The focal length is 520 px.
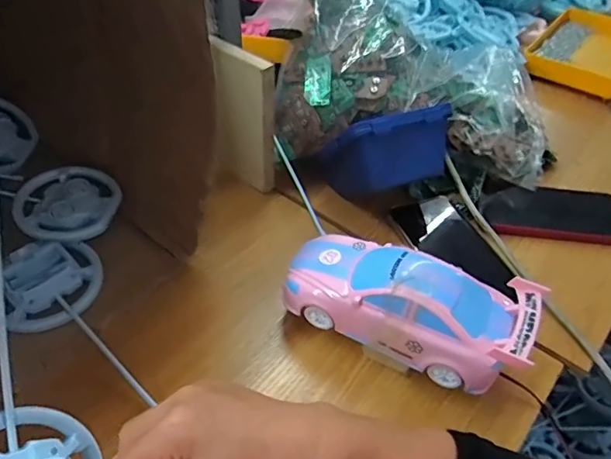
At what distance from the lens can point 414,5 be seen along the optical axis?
0.84 m

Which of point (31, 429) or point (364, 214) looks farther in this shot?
point (364, 214)

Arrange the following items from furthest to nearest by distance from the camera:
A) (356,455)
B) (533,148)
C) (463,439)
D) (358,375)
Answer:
(533,148) → (358,375) → (463,439) → (356,455)

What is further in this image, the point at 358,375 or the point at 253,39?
the point at 253,39

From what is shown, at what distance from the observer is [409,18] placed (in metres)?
0.83

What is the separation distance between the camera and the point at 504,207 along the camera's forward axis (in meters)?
0.63

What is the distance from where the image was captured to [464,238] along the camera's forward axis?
1.870 ft

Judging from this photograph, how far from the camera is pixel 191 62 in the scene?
17.01 inches

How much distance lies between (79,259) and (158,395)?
16.4cm

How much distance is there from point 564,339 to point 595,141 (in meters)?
0.39

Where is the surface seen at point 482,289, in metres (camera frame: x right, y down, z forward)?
(0.145, 0.049, 0.426)

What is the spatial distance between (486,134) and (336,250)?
264 mm

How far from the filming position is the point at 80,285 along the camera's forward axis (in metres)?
0.49

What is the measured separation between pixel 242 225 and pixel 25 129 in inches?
11.55

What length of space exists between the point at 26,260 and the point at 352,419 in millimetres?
335

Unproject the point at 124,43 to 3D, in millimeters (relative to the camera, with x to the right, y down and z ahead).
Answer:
(-174, -179, 502)

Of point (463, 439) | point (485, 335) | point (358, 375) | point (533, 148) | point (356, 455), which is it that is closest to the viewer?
point (356, 455)

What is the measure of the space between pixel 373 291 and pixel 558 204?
1.005 feet

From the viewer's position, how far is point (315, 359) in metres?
0.47

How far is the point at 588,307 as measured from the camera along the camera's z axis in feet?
1.71

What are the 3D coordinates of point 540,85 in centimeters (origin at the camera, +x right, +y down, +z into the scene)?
(35.1, -21.5, 78.0)

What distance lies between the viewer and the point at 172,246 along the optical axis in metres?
0.53

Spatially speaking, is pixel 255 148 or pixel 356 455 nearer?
pixel 356 455
